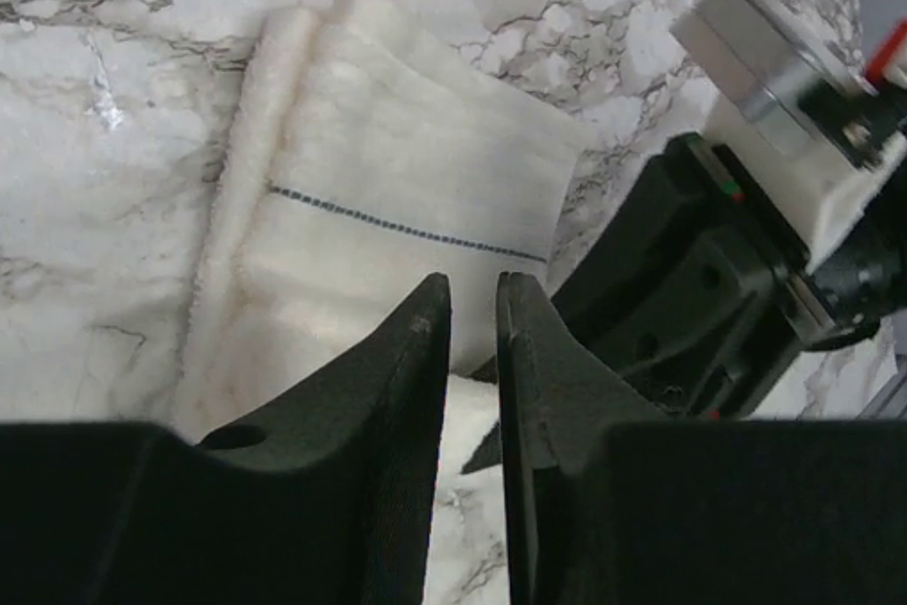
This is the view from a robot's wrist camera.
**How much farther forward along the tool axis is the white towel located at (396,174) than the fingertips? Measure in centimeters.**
roughly 10.4 centimeters

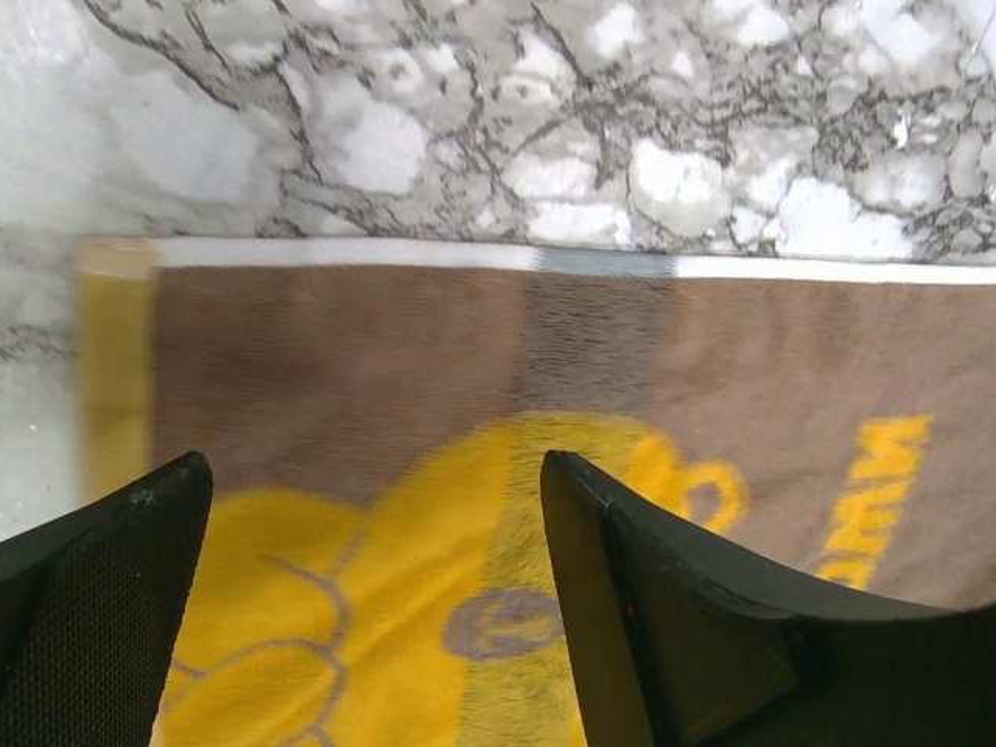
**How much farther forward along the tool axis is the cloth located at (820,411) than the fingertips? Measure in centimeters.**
roughly 6.6 centimeters

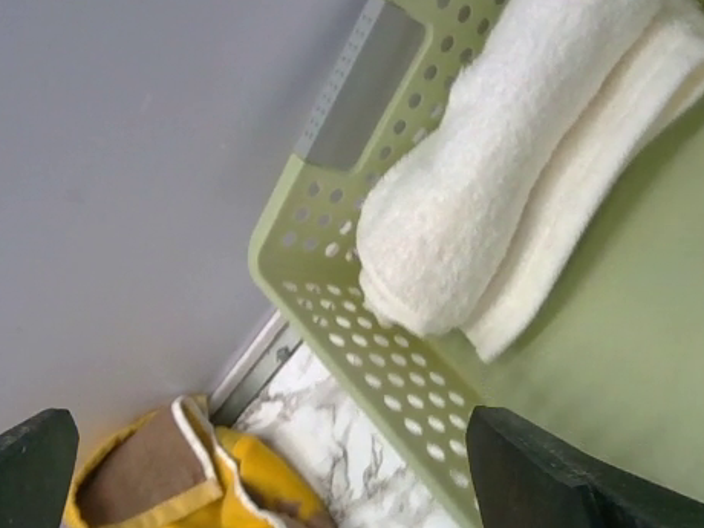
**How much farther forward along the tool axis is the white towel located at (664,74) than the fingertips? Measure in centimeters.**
roughly 15.0 centimeters

